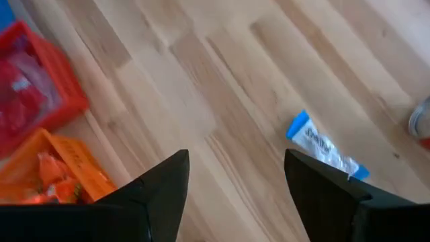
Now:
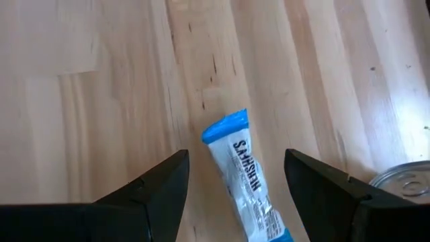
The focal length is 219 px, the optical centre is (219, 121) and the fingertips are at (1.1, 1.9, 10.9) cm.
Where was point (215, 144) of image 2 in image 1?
[295, 137]
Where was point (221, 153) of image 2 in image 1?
[301, 140]
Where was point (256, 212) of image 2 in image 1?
[334, 163]
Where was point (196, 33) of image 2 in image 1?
[254, 79]
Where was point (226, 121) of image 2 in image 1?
[296, 121]
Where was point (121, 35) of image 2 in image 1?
[219, 103]
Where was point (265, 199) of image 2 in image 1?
[337, 154]
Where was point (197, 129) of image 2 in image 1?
[281, 133]
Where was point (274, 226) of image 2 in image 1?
[350, 167]
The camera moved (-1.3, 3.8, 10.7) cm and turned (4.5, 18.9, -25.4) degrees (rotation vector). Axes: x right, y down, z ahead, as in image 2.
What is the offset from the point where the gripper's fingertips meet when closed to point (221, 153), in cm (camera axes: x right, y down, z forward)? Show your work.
Same point in image 1: (301, 140)
Lens distortion: small, but the parallax is too slight for a reliable depth
Depth by eye ≈ 12.7 cm
Right of the camera = (x - centre x) × depth / focal length = (221 - 219) × 12.7 / 219 = 0.1 cm
Down from the camera = (y - centre y) × depth / focal length = (153 - 121) × 12.7 / 219 = 1.9 cm
Offset = (right, down, depth) - fingertips = (0.1, 1.9, 12.7) - (1.1, 1.9, 10.9) = (-1.0, 0.0, 1.8) cm
Between the fingers? no
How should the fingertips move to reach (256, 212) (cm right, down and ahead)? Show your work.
Same point in image 1: (334, 163)
Lens distortion: small
Without the rotation = (334, 163) rotated by (-4.5, -18.9, 25.4) degrees = (227, 204)
Parallax in x = 227 - 256 = -29 px
Pixels from centre = 227 - 219 = 8 px
Depth = (focal length × move right - pixels from centre × move ahead) / parallax = (219 × (-1.3) - 8 × 10.7) / (-29) = (-284.7 - 85.6) / (-29) = -370.3 / (-29) = 12.8 cm
Right of the camera = (x - centre x) × depth / focal length = (256 - 219) × 12.8 / 219 = 2.2 cm
Down from the camera = (y - centre y) × depth / focal length = (212 - 121) × 12.8 / 219 = 5.3 cm
Offset = (right, down, depth) - fingertips = (2.2, 5.3, 12.8) - (1.1, 1.9, 10.9) = (1.1, 3.4, 1.9) cm
Between the fingers? no
